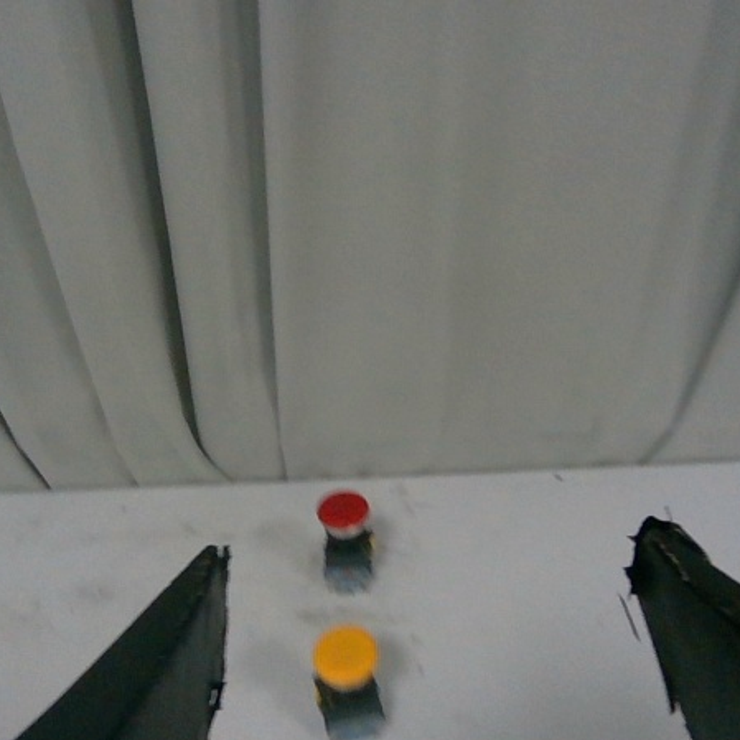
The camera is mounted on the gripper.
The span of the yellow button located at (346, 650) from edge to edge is 36 mm.
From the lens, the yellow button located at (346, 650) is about 374 mm away.
